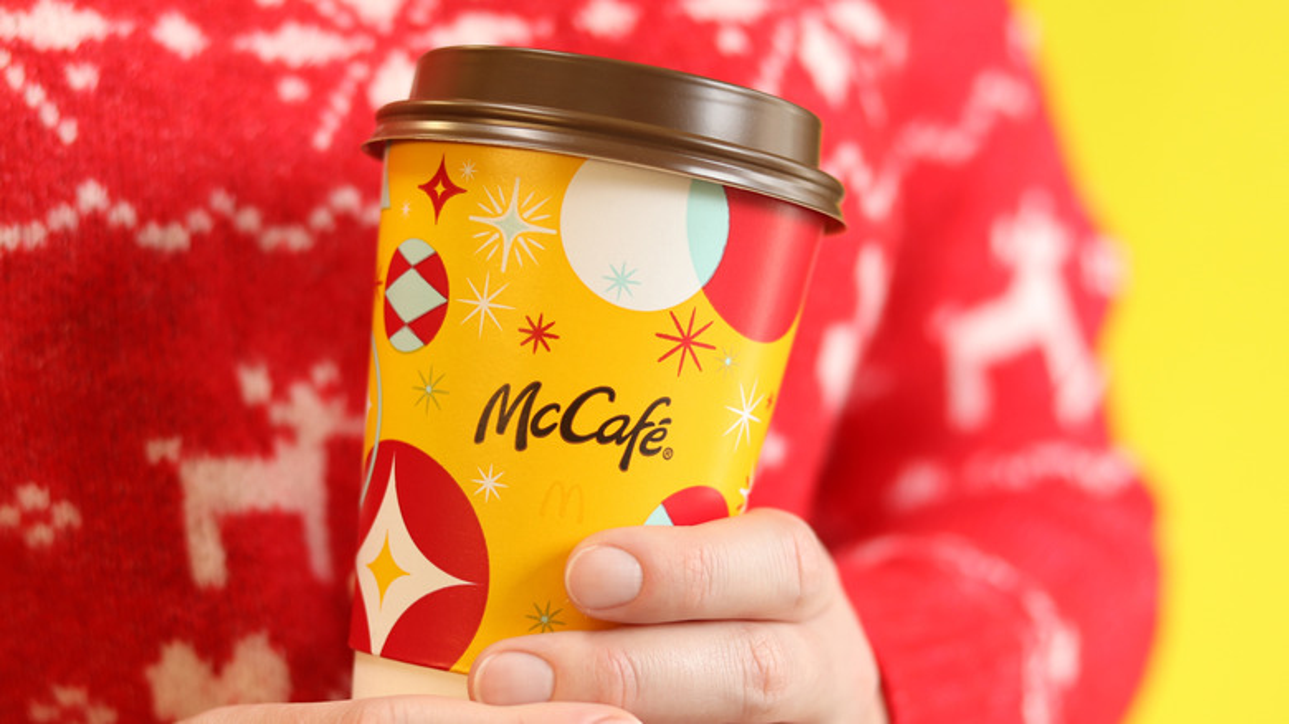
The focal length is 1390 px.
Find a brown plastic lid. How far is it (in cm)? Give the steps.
Pixel: (615, 119)
Edge pixels: (380, 109), (817, 152)
Span in the image = √((817 - 380)² + (152 - 109)²) = 439 px
Physical span ≈ 8.4 cm
Distance = focal length × physical span / span in the image = 1390 × 8.4 / 439 = 26.6 cm
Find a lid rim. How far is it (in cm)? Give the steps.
Pixel: (642, 156)
Edge pixels: (377, 129), (840, 189)
Span in the image = √((840 - 377)² + (189 - 129)²) = 467 px
Physical span ≈ 9.0 cm
Distance = focal length × physical span / span in the image = 1390 × 9.0 / 467 = 26.8 cm
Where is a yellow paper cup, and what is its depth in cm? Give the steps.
Pixel: (564, 331)
Edge pixels: (405, 688), (678, 73)
Span in the image = √((678 - 405)² + (688 - 73)²) = 673 px
Physical span ≈ 13.4 cm
Distance = focal length × physical span / span in the image = 1390 × 13.4 / 673 = 27.7 cm
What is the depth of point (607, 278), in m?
0.272
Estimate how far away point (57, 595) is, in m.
0.322
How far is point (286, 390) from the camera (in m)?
0.336
